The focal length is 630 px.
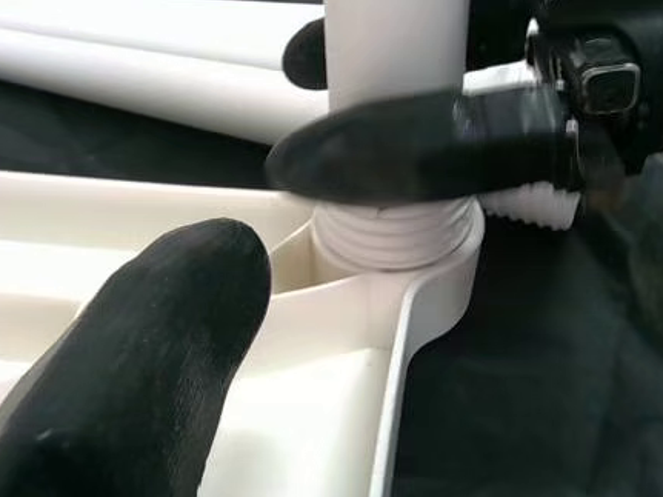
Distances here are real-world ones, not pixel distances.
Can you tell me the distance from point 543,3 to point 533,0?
1.3cm

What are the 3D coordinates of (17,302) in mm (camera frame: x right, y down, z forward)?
(-89, 15, 190)

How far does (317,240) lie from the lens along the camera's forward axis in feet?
0.636

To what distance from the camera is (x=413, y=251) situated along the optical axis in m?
0.180

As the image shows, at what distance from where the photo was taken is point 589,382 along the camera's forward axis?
7.16 inches

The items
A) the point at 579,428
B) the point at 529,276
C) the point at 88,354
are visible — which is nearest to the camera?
the point at 88,354

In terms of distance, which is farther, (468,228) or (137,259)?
(468,228)

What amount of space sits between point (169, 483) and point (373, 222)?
11.7 centimetres

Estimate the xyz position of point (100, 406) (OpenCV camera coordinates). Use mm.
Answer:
(-21, 15, 61)

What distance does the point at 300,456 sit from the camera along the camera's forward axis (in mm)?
167

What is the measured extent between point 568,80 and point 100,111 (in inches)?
9.77

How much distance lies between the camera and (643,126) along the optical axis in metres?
0.139

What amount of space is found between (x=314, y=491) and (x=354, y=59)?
0.352ft

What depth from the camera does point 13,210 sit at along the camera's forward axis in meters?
0.231

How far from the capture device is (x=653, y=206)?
0.238 m

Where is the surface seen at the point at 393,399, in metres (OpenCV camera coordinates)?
(0.015, 0.035, 0.149)

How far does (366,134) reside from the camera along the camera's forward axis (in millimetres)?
144

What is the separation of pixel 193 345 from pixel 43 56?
28.8cm

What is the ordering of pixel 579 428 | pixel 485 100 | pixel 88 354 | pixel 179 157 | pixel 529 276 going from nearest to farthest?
1. pixel 88 354
2. pixel 485 100
3. pixel 579 428
4. pixel 529 276
5. pixel 179 157

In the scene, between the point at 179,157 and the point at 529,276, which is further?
the point at 179,157

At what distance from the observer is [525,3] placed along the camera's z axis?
16.5cm

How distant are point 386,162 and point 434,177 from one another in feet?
0.038
